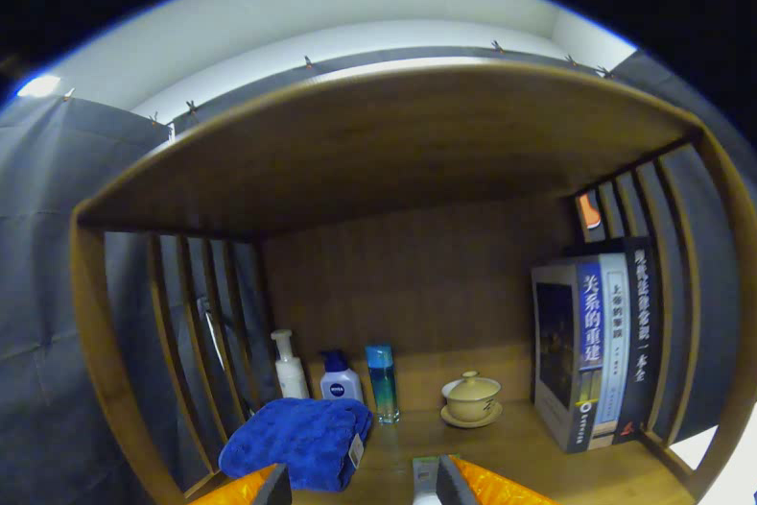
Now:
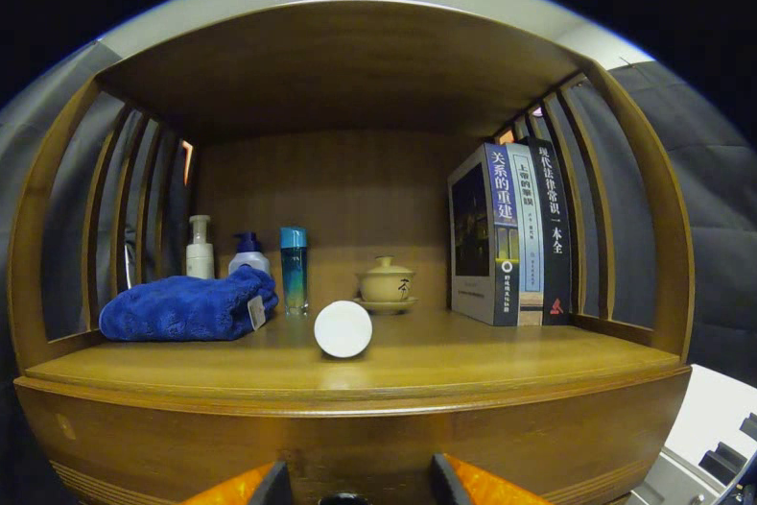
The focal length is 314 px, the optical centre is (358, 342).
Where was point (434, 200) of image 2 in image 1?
[516, 289]
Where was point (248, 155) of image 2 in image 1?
[312, 249]
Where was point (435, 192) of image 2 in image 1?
[517, 281]
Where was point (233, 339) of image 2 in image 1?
[342, 490]
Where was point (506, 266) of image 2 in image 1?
[585, 407]
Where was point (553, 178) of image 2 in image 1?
[647, 292]
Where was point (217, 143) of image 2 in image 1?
[273, 237]
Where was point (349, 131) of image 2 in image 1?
[415, 214]
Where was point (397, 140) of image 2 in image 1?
[469, 221]
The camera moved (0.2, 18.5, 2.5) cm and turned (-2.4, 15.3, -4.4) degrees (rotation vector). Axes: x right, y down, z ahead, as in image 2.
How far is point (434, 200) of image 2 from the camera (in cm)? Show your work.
Match in image 1: (516, 289)
Lens distortion: too large to triangulate
Depth ~ 49.3 cm
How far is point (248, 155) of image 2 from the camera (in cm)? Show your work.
Match in image 1: (312, 249)
Lens distortion: too large to triangulate
Depth ~ 47.2 cm
